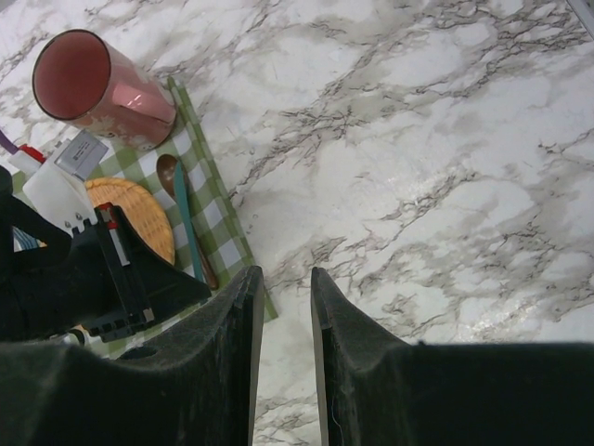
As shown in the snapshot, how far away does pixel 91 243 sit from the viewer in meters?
0.297

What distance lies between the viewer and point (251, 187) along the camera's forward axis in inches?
17.57

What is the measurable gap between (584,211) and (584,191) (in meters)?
0.018

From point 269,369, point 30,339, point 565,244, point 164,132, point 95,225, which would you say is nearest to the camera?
point 30,339

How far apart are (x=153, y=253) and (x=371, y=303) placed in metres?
0.214

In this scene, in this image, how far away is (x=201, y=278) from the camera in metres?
0.443

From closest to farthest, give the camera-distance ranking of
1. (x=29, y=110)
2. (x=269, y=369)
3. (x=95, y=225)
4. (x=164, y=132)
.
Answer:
(x=95, y=225) → (x=269, y=369) → (x=164, y=132) → (x=29, y=110)

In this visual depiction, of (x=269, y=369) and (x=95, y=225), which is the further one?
(x=269, y=369)

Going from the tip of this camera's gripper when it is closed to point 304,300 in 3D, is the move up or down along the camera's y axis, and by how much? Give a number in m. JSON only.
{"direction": "down", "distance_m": 0.062}

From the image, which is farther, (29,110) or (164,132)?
(29,110)

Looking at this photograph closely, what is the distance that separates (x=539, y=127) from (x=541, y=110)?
0.68 inches

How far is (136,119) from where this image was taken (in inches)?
15.90

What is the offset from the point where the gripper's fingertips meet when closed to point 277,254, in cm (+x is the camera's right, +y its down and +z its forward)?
(-1.6, 1.4, 28.4)

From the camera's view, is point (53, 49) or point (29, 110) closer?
point (53, 49)

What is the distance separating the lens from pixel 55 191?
0.979 ft

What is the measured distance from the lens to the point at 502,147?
0.386 meters

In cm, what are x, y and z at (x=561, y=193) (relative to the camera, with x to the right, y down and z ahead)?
(24.6, -2.7, 37.1)

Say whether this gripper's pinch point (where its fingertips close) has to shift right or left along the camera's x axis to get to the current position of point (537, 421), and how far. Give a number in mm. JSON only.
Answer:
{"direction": "right", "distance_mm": 22}

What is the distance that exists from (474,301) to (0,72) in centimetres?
66.1

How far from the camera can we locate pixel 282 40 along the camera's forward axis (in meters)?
0.450

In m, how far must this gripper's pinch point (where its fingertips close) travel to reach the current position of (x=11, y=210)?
0.168

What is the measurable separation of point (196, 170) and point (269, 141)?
0.089m

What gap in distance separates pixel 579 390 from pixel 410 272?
1.250ft

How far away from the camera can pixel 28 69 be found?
21.09 inches

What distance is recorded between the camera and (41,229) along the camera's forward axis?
249mm

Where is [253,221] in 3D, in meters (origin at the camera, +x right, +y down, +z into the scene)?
(-0.047, -0.001, 0.443)

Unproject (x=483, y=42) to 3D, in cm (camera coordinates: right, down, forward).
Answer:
(18.6, -18.0, 39.8)
